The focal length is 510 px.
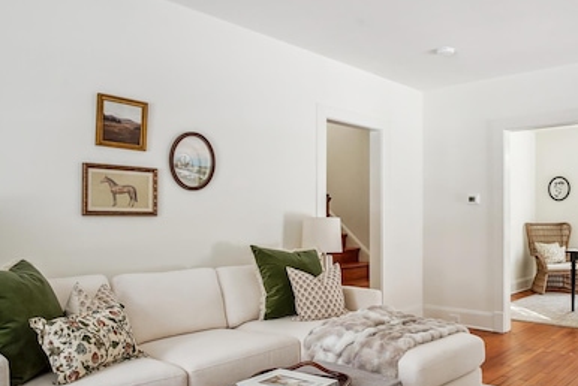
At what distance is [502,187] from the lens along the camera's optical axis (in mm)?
4986

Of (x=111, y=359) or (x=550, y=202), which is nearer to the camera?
(x=111, y=359)

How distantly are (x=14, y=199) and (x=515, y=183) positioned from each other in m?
6.80

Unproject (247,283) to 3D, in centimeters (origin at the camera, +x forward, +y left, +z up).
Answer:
(355, 27, -62)

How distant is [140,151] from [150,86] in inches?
17.2

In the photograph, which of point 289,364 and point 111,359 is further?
point 289,364

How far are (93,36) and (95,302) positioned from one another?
1598 mm

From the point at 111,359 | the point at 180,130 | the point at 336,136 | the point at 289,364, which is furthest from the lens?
the point at 336,136

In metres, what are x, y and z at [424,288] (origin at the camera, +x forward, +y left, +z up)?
(5.60, -1.53, -1.07)

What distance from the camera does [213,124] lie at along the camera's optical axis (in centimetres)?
386

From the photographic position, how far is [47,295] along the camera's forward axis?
8.32 ft

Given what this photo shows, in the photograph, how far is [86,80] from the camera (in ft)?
10.7

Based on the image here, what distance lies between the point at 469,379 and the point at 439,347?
0.36 m

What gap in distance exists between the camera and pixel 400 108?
546 centimetres

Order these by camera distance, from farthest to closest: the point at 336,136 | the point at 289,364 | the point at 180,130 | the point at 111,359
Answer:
the point at 336,136 → the point at 180,130 → the point at 289,364 → the point at 111,359

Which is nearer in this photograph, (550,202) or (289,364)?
(289,364)

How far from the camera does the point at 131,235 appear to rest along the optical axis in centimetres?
340

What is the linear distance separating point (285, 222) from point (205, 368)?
6.25 ft

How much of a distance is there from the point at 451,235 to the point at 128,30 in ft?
12.1

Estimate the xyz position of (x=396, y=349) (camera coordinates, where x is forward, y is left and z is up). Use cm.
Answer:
(249, -54, -78)

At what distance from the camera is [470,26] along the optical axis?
12.3 feet

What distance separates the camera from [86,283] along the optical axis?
2.91 metres

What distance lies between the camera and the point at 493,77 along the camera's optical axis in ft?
16.6
